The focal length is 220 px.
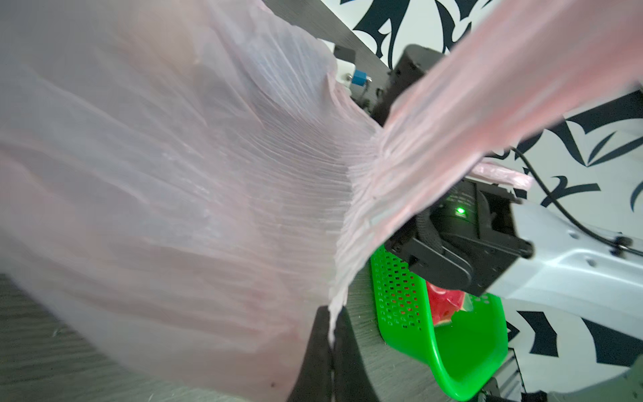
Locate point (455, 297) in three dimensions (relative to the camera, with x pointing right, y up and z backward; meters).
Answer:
(0.170, -0.127, -0.294)

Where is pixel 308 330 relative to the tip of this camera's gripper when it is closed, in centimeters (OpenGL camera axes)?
(-1.3, -4.7, -7.7)

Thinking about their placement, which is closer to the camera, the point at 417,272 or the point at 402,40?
the point at 417,272

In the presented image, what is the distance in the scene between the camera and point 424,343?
236 mm

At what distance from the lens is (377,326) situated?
12.53 inches

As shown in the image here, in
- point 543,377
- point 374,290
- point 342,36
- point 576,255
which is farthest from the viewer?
point 543,377

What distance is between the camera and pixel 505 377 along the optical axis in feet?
1.844

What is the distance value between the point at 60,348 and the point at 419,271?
0.223 meters

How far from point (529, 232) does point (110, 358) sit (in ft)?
0.926

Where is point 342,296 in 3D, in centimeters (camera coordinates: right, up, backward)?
(0.8, -4.1, -9.8)

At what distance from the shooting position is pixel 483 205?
5.74 inches

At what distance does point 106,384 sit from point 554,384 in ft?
3.093

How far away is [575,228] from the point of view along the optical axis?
145 millimetres

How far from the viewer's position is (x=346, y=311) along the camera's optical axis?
91 mm

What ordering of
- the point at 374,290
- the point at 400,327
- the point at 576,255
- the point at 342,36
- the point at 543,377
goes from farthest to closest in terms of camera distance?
1. the point at 543,377
2. the point at 342,36
3. the point at 374,290
4. the point at 400,327
5. the point at 576,255

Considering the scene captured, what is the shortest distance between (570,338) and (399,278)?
0.656 meters

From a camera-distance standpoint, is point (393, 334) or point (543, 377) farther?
point (543, 377)

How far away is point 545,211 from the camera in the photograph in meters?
0.153

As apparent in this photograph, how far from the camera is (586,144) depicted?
0.570m

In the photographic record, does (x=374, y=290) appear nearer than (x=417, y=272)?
No

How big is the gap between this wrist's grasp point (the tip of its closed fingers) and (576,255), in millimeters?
148

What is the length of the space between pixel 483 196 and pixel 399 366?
28.7cm

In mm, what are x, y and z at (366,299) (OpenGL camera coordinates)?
(59, -140, -319)

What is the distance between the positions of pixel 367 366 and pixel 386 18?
686 mm

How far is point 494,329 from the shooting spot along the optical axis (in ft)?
1.235

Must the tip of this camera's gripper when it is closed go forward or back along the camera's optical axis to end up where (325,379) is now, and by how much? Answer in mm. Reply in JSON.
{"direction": "back", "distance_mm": 34}

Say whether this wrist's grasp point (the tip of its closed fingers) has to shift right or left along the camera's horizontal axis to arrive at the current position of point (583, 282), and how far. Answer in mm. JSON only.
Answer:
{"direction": "right", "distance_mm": 149}
